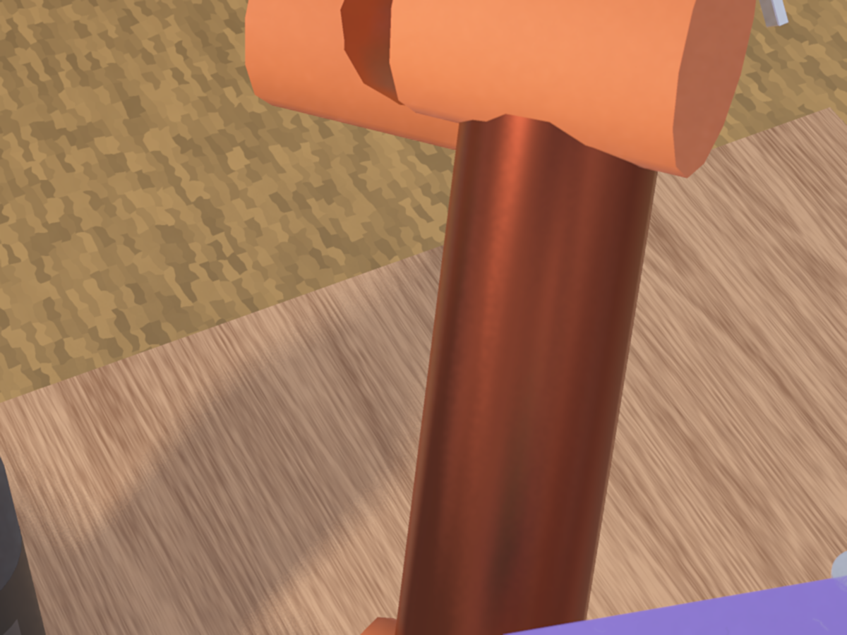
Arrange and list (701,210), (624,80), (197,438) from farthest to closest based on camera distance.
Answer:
(701,210) → (197,438) → (624,80)

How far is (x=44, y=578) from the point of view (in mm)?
1172

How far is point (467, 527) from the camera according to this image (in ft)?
2.702

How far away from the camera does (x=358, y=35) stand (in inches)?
35.46

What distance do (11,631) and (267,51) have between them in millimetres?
252

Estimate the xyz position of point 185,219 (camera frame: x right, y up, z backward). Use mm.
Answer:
(-258, 106, -2745)

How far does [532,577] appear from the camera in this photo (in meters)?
0.828

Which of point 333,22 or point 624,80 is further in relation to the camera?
point 333,22

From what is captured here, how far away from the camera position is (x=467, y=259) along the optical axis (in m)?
0.796

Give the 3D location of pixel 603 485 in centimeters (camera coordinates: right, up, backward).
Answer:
(5.9, -5.5, -83.3)

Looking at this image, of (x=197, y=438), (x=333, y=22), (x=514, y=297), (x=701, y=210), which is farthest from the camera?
(x=701, y=210)

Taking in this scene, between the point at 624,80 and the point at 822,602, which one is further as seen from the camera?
the point at 624,80

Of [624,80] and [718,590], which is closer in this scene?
[624,80]

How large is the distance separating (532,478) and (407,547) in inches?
2.55

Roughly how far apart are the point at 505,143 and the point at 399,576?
428 millimetres

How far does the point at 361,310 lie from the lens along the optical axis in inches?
50.75

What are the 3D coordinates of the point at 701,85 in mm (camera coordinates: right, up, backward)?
(84, 70, -764)

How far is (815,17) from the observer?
115.84 inches

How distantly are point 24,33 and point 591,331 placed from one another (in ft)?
7.487

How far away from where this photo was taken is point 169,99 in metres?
2.891

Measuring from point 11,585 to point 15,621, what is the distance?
19mm

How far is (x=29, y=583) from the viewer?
100.4 cm
